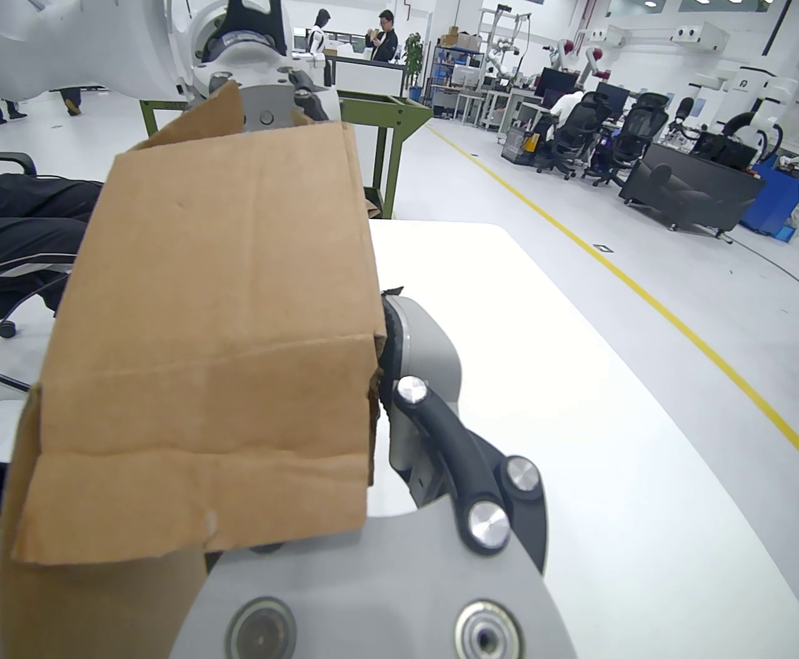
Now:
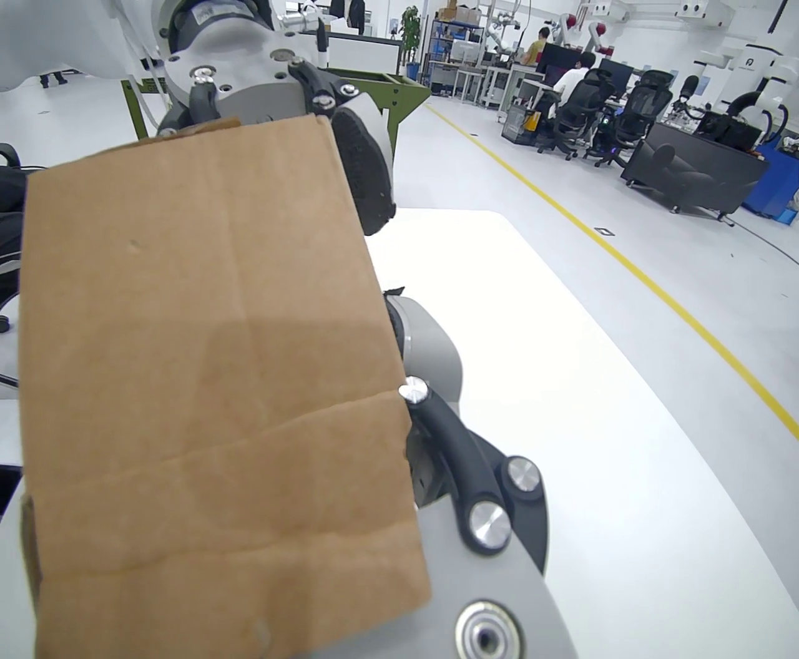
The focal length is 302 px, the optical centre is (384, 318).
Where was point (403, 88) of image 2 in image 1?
[407, 109]
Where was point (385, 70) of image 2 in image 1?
[389, 92]
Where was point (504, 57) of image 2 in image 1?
[504, 81]
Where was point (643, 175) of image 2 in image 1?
[641, 193]
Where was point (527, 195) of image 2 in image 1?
[527, 213]
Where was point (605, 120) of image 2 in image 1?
[603, 141]
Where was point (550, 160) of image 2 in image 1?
[548, 179]
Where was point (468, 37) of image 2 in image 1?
[469, 62]
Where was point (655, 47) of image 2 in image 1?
[650, 70]
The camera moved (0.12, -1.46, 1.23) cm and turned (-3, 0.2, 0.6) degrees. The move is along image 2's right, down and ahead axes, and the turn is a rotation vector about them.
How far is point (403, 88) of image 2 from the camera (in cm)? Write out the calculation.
Same point in image 1: (407, 109)
Lens distortion: small
Corrected for the turn = (407, 109) rotated by (3, -0.2, -0.6) degrees = (404, 85)
Parallax in y = 85 − 88 = -3 px, too small to triangulate
Estimated depth ≈ 73.1 cm
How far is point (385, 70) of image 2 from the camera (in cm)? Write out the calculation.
Same point in image 1: (389, 92)
Lens distortion: too large to triangulate
Estimated depth ≈ 146.0 cm
